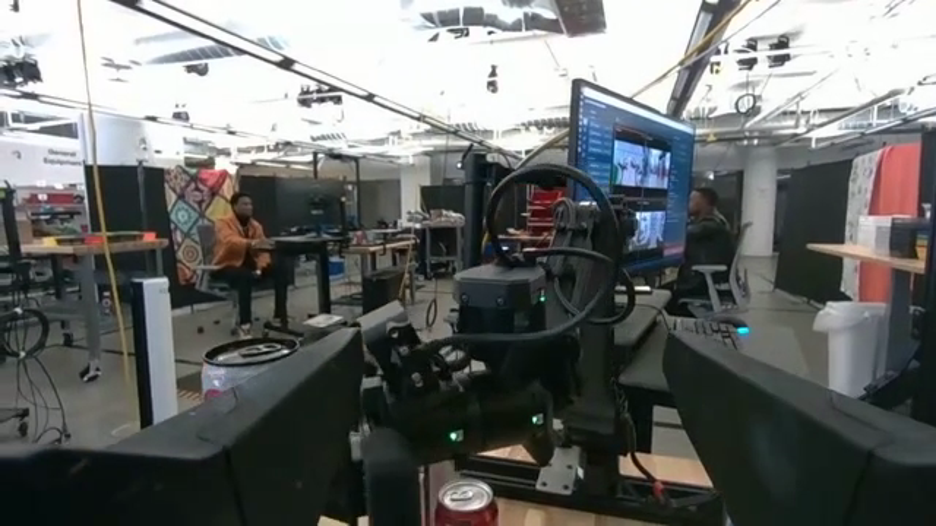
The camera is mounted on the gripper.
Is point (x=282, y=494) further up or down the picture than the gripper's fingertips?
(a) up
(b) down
b
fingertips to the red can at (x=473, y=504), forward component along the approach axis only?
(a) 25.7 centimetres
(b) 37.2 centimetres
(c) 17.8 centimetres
a
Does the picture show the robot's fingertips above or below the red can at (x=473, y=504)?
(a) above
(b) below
a
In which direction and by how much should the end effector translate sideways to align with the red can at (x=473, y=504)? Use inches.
left: 0.4 inches
